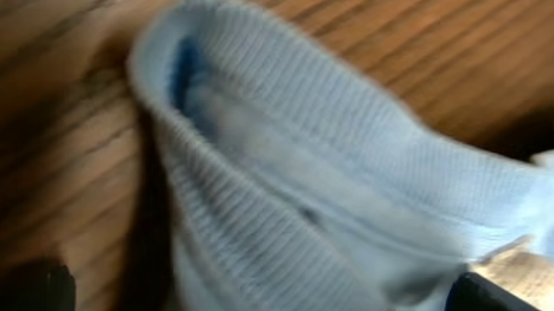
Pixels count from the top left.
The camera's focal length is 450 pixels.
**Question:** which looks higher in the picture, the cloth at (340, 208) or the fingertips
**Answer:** the cloth at (340, 208)

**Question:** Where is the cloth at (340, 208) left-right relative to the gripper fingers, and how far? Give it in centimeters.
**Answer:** right 2.0 centimetres

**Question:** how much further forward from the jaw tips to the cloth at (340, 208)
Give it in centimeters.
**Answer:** 2.1 centimetres

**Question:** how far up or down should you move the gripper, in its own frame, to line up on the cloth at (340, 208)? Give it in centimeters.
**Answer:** up 0.6 centimetres

